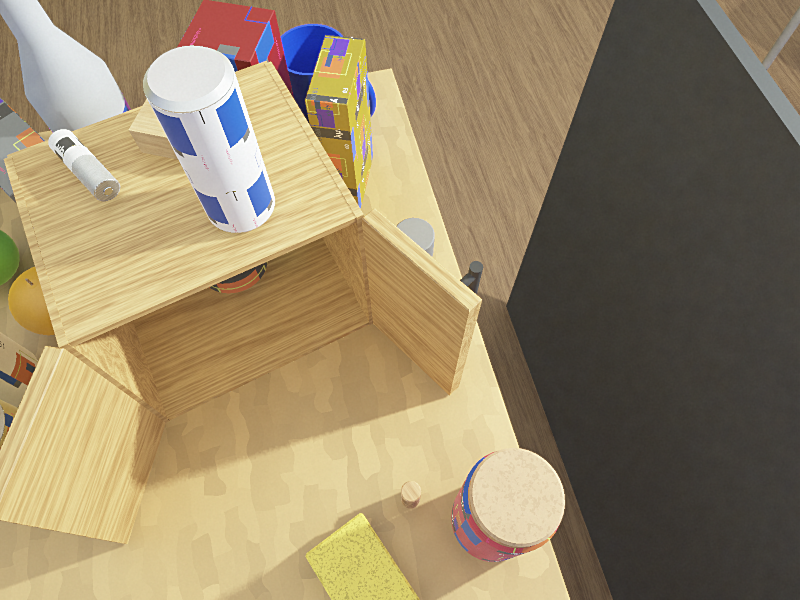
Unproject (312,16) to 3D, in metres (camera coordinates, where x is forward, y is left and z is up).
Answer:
(2.228, 0.328, 1.063)

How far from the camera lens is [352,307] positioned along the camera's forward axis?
0.645 m

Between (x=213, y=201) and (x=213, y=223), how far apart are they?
0.126ft

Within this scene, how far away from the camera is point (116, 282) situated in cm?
43.7

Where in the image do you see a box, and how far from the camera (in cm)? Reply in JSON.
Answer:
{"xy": [343, 110], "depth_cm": 55.6}

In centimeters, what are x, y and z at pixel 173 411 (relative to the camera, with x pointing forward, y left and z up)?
(59.5, 22.7, -11.2)

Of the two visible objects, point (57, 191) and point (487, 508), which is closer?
point (487, 508)

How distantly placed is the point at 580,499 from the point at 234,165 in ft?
4.252

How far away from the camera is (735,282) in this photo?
2.307 ft

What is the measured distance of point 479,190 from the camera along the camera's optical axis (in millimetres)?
1867

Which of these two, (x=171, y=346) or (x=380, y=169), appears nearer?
(x=171, y=346)

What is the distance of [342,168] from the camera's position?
0.633 meters

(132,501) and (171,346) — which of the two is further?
(171,346)

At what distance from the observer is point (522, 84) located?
81.44 inches

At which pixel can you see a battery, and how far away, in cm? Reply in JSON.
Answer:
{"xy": [84, 165], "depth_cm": 45.9}

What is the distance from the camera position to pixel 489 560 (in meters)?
0.515

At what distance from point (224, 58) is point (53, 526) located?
1.138 feet

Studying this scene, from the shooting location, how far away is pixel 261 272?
0.651m

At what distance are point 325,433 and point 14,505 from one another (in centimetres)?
27.1
